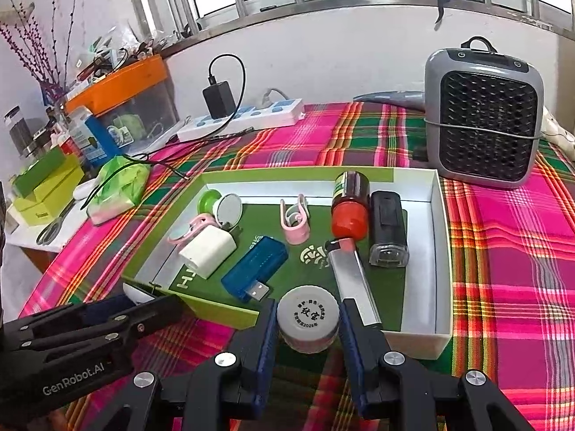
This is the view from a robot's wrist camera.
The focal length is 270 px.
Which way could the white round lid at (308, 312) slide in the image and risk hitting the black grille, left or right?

right

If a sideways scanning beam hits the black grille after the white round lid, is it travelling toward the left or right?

right

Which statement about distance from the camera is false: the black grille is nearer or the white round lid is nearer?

the black grille is nearer

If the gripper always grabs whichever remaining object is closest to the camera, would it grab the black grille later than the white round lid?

yes

